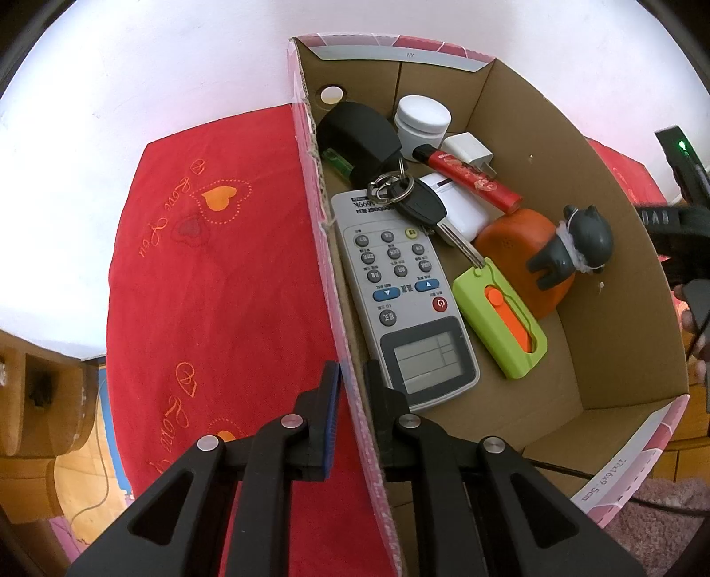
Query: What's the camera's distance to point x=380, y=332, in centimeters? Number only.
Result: 14
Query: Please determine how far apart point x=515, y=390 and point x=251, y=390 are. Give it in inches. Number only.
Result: 7
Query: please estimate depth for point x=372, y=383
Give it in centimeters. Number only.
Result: 9
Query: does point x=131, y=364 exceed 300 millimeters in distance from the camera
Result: No.
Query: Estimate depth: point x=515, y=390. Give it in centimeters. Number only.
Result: 16
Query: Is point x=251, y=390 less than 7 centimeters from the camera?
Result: No.
